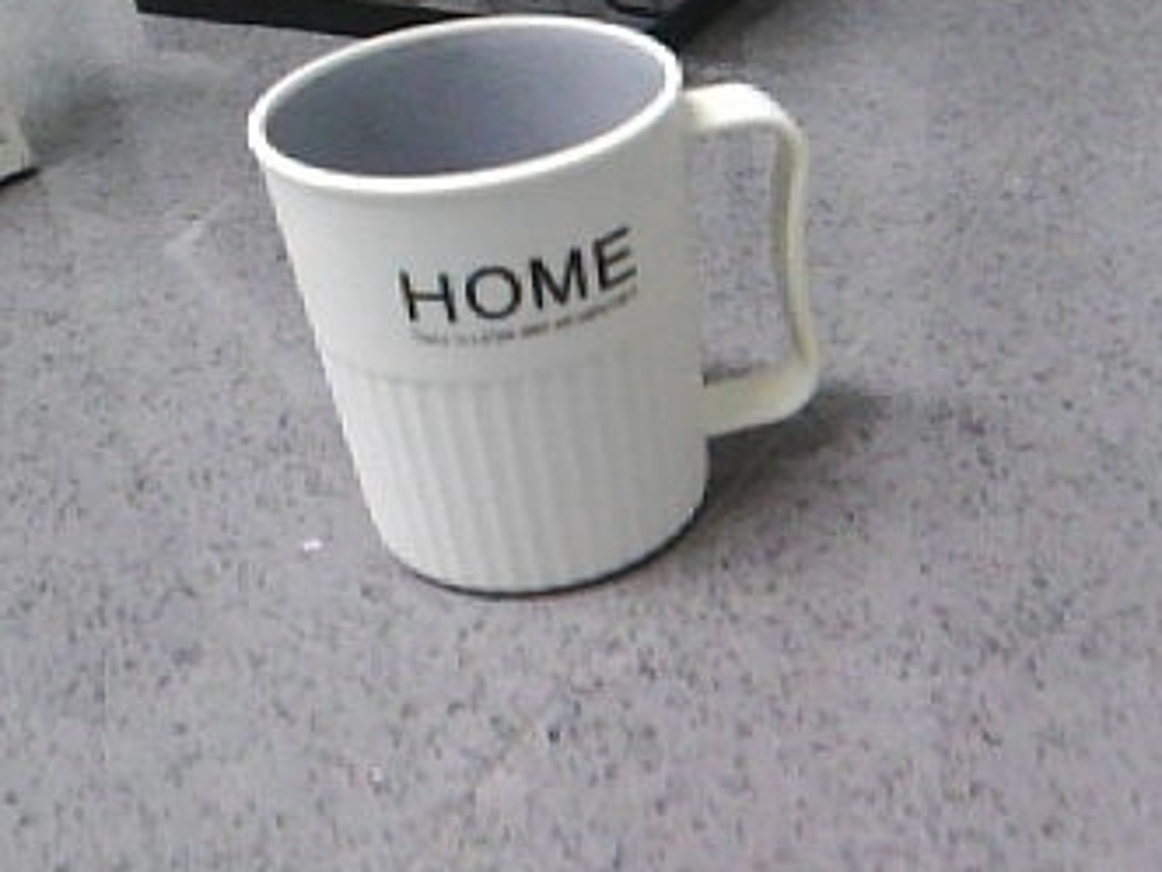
For the cup at (481, 236), is its width over 0.2 meters?
no
Tell me the distance from the viewpoint to the cup at (481, 236). Give it in m.
Roughly 0.291 meters from the viewpoint.
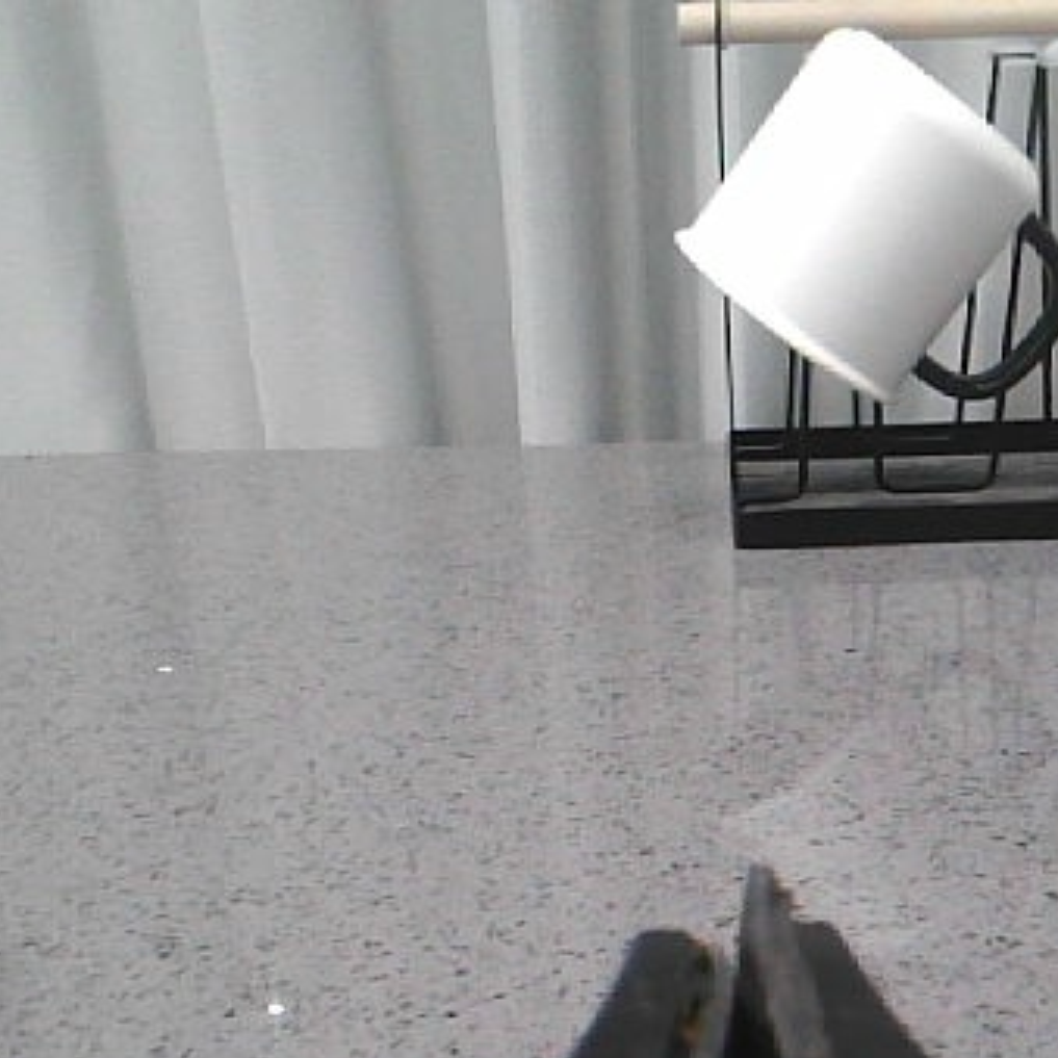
Tell me the distance from the viewpoint to the cup at (872, 195). Give it in m.
Roughly 0.476 meters from the viewpoint.
